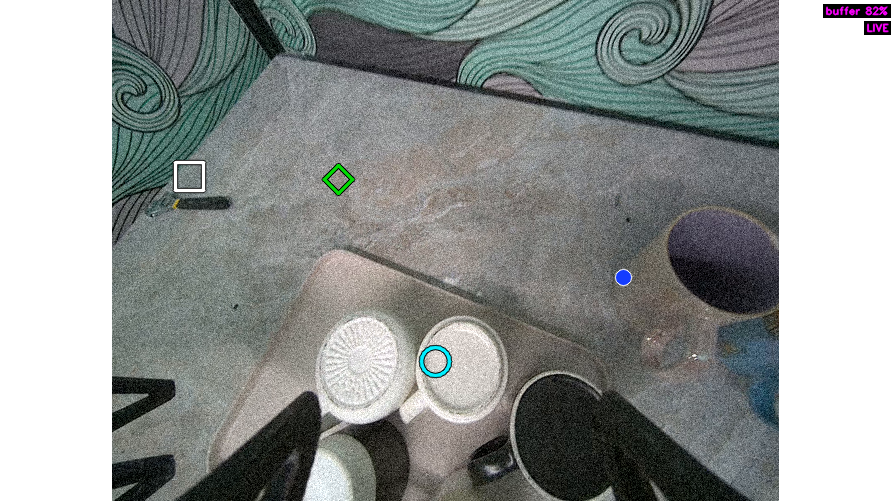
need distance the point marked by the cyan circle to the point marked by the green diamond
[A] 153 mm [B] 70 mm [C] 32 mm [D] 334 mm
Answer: D
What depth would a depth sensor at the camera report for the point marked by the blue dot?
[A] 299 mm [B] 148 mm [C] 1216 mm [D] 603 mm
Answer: A
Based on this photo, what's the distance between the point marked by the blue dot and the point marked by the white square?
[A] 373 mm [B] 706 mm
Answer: B
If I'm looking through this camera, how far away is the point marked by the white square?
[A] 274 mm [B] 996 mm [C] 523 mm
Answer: C
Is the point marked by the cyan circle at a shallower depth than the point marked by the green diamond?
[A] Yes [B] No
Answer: A
